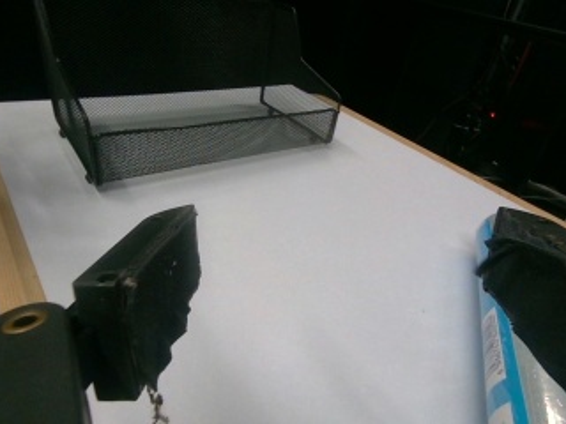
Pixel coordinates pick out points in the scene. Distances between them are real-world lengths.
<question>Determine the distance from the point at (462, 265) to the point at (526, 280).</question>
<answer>The 3D distance between the point at (462, 265) and the point at (526, 280) comes to 305 millimetres.</answer>
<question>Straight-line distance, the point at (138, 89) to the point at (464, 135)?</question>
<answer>The point at (464, 135) lies at a distance from the point at (138, 89) of about 1784 millimetres.</answer>
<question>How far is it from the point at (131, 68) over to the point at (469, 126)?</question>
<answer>The direct distance between the point at (131, 68) and the point at (469, 126) works out to 1813 millimetres.</answer>
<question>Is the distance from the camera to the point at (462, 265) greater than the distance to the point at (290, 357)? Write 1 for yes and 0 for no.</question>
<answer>1</answer>
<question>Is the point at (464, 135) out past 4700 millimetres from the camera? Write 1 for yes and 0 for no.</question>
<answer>0</answer>
